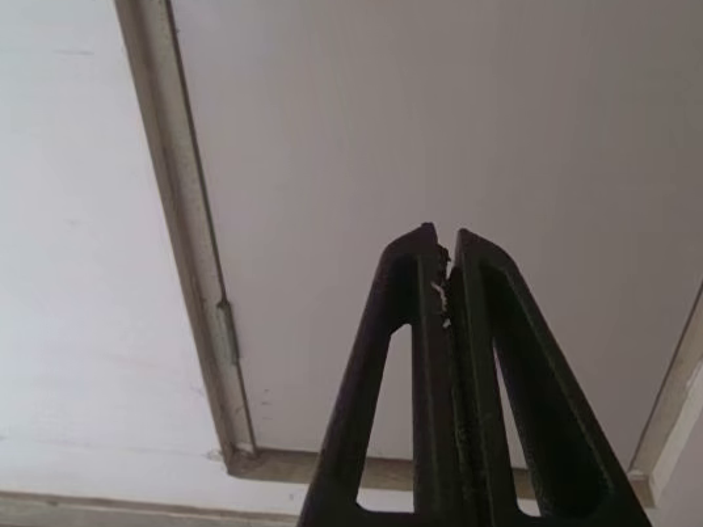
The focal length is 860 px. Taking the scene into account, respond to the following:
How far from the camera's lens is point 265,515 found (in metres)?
1.197

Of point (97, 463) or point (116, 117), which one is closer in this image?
point (116, 117)

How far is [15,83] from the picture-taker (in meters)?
0.721

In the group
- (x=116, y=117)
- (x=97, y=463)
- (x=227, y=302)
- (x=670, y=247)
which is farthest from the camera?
(x=97, y=463)

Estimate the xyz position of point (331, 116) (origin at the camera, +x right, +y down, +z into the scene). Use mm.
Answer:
(-17, -129, 745)

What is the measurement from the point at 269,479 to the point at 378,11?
2.225ft

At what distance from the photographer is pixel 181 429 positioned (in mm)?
1065

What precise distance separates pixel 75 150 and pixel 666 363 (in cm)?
65.1

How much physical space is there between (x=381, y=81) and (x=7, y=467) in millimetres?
806

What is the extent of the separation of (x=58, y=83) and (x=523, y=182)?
41.0 cm

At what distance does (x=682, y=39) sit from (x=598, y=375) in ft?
1.376

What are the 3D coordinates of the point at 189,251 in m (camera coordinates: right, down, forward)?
(-0.164, -0.014, 0.873)

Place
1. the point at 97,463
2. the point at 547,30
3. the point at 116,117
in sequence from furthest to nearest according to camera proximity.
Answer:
the point at 97,463
the point at 116,117
the point at 547,30

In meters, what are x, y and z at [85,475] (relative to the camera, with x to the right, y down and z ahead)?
(-0.363, 0.289, 1.166)

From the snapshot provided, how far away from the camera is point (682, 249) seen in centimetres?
81.3

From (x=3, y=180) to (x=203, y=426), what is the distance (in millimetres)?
403

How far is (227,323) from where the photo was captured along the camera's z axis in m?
0.953

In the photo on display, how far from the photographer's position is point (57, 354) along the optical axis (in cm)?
97.8

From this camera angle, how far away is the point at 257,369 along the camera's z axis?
1011mm

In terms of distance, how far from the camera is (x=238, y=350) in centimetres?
98.9

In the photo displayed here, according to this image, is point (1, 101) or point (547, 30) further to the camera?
point (1, 101)

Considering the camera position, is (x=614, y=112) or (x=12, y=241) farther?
(x=12, y=241)

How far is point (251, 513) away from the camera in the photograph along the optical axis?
1.198 meters
